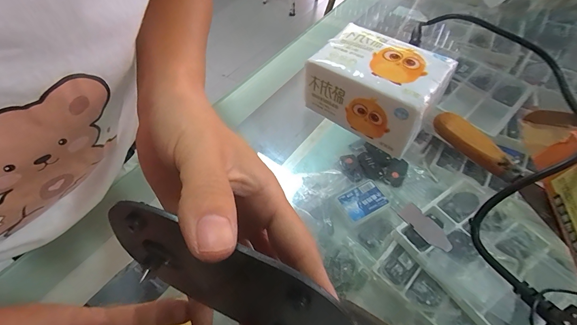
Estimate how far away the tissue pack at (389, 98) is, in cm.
30.2
